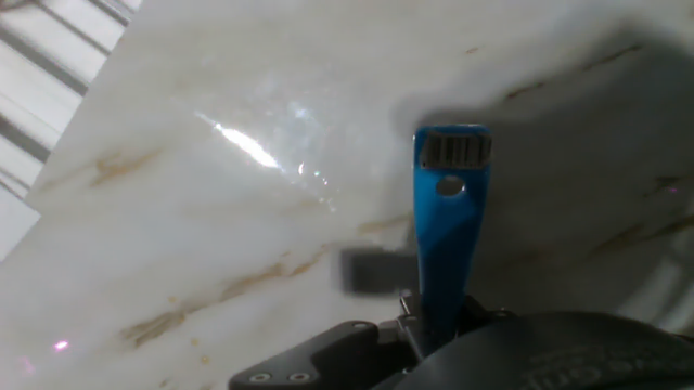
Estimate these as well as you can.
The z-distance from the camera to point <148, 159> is 11 in.
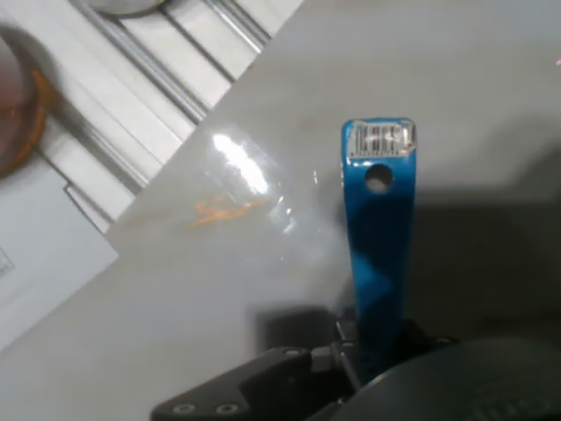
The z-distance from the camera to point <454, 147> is 10 in.
